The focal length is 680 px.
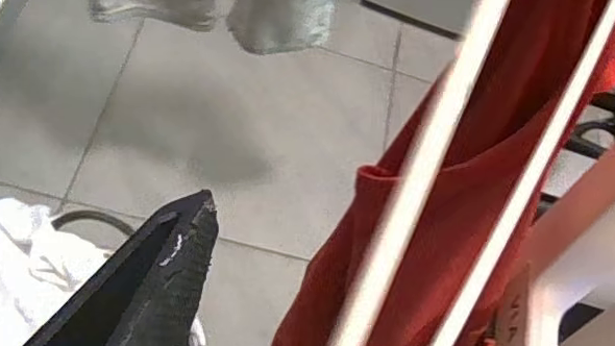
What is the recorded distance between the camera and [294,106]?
67.16 inches

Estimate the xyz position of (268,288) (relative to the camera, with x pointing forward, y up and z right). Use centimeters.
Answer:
(140.0, -23.6, -7.8)

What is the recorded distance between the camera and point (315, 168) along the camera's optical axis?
1613 mm

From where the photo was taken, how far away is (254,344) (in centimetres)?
131.7

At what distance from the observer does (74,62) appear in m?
1.64

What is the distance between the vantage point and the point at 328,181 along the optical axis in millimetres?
1595

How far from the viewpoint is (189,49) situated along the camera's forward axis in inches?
68.14

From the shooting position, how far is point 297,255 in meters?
1.46

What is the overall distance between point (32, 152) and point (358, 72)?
0.80 m

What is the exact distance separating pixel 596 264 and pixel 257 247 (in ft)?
3.62

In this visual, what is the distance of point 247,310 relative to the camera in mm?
1362

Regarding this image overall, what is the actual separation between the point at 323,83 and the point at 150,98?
0.43 m

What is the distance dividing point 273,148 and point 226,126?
0.12 meters

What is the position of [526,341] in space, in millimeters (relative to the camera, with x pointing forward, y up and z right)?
(403, -105, 136)

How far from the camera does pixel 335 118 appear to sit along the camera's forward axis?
1.72 m

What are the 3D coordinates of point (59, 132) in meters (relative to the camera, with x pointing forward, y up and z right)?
(1.530, 0.080, -0.514)
